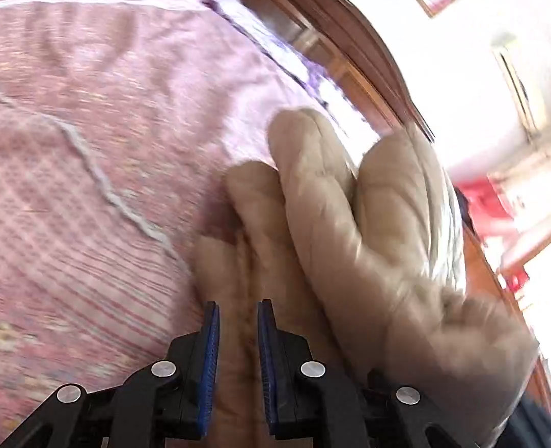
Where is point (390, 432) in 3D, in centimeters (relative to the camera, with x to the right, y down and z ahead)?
(3.2, 5.3, 6.4)

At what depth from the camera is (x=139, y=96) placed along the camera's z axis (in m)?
0.256

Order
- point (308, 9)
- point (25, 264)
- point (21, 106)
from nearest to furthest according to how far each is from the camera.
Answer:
point (25, 264)
point (21, 106)
point (308, 9)

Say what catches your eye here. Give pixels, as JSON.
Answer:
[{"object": "jacket", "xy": [347, 214]}]

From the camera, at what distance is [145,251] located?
16.0 centimetres

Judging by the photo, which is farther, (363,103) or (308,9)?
(363,103)

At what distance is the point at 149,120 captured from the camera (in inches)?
9.59

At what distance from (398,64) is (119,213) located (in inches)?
89.90

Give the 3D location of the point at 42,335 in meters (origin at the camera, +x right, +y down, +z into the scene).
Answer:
(-0.090, 0.044, 0.091)

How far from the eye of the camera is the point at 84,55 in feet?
0.740

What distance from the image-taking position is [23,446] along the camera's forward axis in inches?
1.47

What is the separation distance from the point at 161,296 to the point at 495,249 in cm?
249.4

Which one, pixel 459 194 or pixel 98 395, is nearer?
pixel 98 395

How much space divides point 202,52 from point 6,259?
612 mm

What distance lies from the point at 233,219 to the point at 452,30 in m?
2.422

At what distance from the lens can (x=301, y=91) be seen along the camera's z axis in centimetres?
127.1

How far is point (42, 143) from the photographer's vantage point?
0.434 feet

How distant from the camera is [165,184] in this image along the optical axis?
0.687 ft
